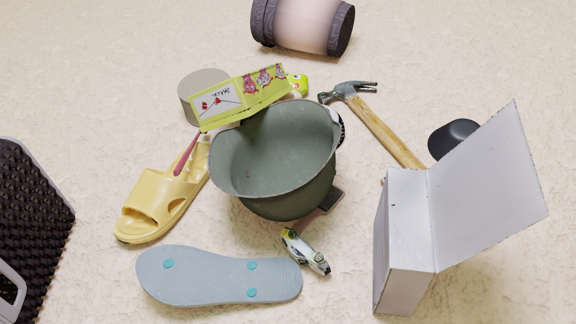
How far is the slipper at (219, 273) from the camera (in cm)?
67.1
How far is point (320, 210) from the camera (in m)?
0.749
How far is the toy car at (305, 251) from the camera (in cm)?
68.2
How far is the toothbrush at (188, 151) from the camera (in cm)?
82.6
